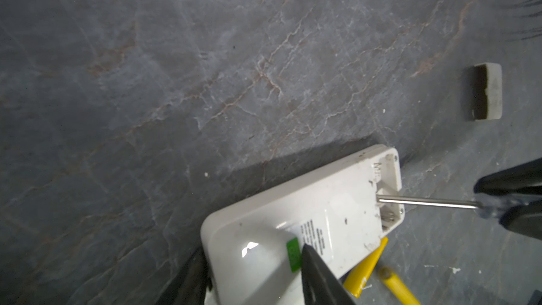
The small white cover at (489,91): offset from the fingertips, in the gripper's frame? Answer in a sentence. The gripper should go 23.7 cm to the right, 4.1 cm up and 13.5 cm forward.
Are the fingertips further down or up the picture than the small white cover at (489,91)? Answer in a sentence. In the picture, the fingertips appear further down.
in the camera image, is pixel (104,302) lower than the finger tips Yes.
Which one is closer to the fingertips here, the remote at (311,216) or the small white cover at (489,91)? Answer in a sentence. The remote is nearer.
